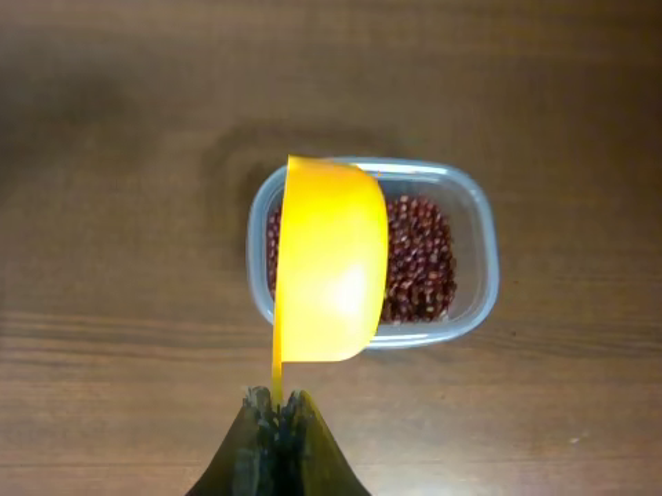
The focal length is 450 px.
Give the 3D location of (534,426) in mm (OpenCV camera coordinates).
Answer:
(158, 140, 367)

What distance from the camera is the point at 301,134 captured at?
14.85 inches

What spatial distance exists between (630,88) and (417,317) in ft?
1.110

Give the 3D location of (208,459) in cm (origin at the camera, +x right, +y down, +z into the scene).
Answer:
(-8.7, 15.1, 31.1)

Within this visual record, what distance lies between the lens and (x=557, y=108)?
0.436 meters

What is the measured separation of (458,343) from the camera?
1.206 ft

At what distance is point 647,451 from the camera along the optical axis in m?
0.383

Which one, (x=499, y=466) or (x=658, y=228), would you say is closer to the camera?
(x=499, y=466)

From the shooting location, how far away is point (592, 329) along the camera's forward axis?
39.5 cm

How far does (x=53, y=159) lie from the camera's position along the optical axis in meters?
0.330

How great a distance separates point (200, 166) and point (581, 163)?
34.0 cm

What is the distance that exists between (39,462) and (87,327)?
9.6cm

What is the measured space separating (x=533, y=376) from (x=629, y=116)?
269 mm

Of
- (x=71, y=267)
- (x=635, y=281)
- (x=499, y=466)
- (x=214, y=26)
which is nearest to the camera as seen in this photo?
(x=71, y=267)

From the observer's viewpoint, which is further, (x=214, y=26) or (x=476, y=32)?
(x=476, y=32)

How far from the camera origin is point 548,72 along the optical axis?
0.443 meters

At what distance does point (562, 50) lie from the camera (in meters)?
0.452
